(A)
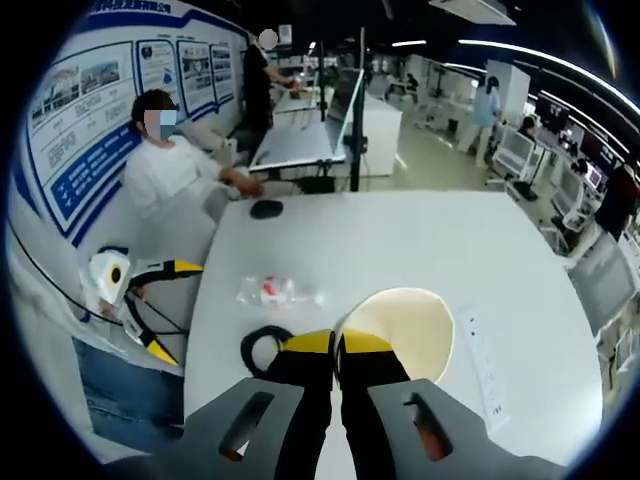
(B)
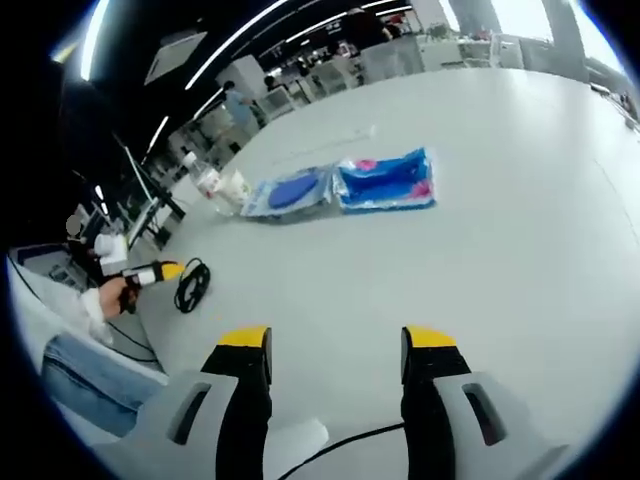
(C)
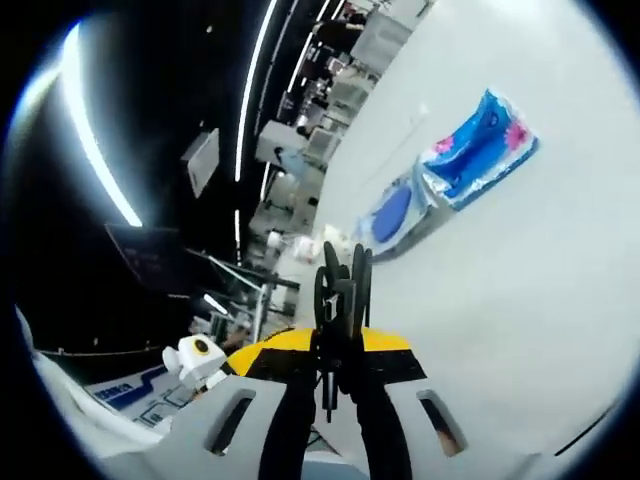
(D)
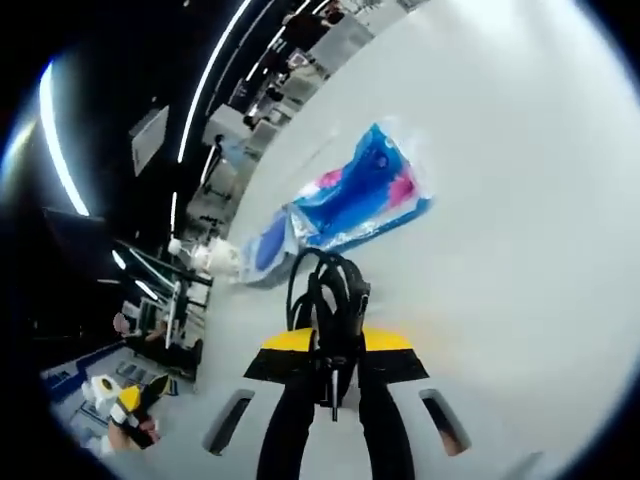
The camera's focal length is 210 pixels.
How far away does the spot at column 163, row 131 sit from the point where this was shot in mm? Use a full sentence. The spot at column 163, row 131 has a depth from the camera of 2443 millimeters.
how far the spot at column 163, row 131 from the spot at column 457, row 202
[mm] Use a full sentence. The direct distance between the spot at column 163, row 131 and the spot at column 457, row 202 works out to 4138 millimeters.
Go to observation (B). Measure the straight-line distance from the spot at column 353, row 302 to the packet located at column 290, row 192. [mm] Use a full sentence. The spot at column 353, row 302 and the packet located at column 290, row 192 are 233 millimeters apart.
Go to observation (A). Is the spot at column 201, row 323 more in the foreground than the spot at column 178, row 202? yes
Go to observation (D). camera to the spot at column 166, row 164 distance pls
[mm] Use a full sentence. The camera is separated from the spot at column 166, row 164 by 3673 millimeters.
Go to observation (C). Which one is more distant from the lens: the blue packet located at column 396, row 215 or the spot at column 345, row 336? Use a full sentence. Of the two, the blue packet located at column 396, row 215 and the spot at column 345, row 336, the farther is the blue packet located at column 396, row 215.
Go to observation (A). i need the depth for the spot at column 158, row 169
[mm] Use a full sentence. The spot at column 158, row 169 has a depth from the camera of 638 millimeters.
